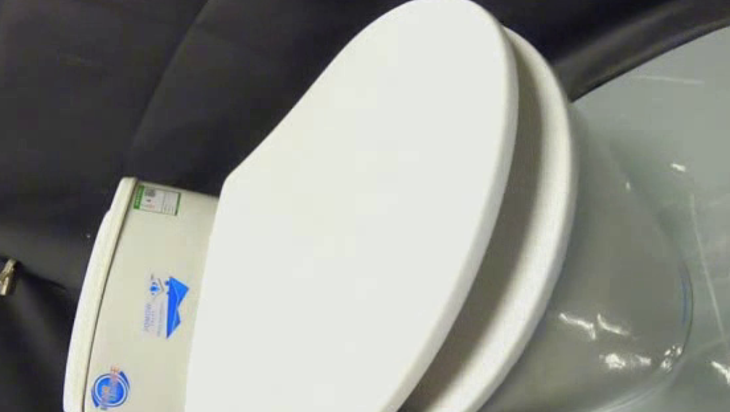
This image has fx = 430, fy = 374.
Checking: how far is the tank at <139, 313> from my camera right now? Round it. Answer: Depth: 18 inches.
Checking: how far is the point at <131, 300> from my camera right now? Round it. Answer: Depth: 19 inches.
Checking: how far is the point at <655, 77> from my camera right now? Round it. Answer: Depth: 15 inches.
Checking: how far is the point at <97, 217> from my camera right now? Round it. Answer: Depth: 41 inches.
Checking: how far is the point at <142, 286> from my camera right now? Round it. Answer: Depth: 19 inches.
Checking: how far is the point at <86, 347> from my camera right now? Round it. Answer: Depth: 16 inches.
